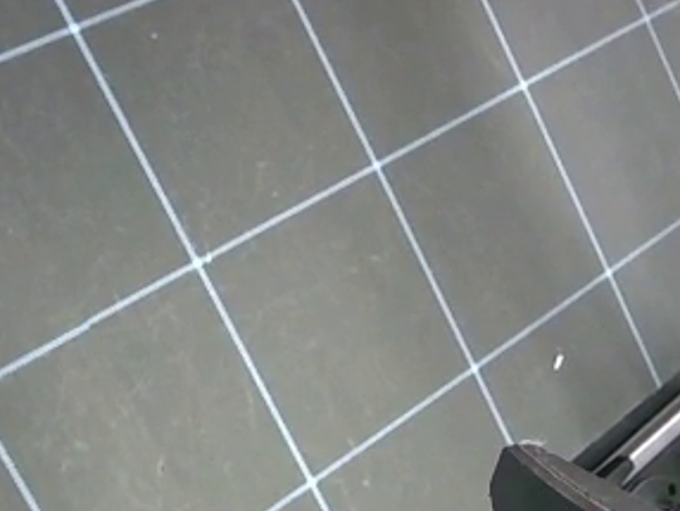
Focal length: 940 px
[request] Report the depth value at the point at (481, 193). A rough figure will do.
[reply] It's about 48 centimeters away.
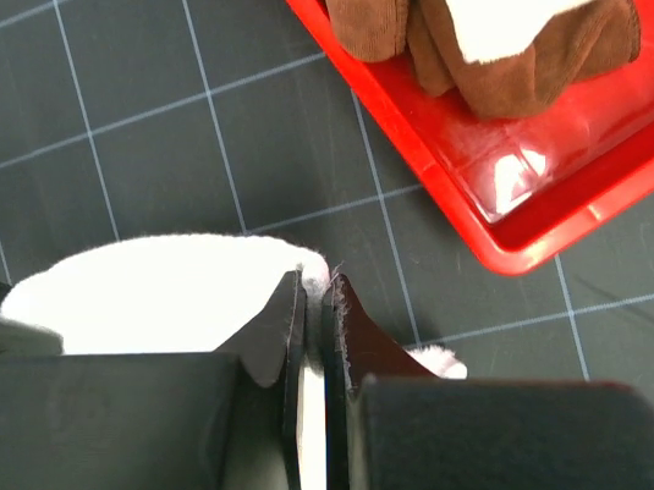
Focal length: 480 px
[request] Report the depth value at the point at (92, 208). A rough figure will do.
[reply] It's about 38 centimeters away.
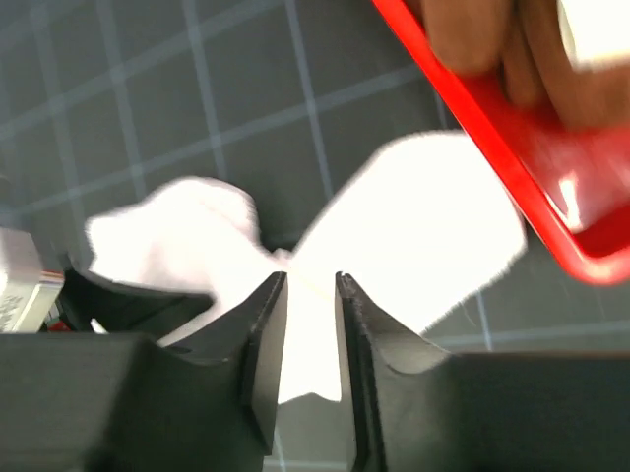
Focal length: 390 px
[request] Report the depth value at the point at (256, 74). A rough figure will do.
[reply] It's about 36 centimeters away.
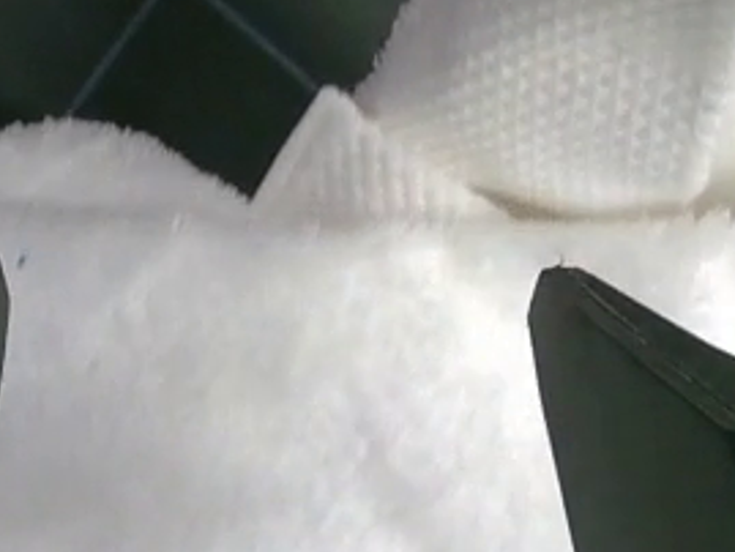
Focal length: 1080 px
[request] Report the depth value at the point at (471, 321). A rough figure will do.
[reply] It's about 21 centimeters away.
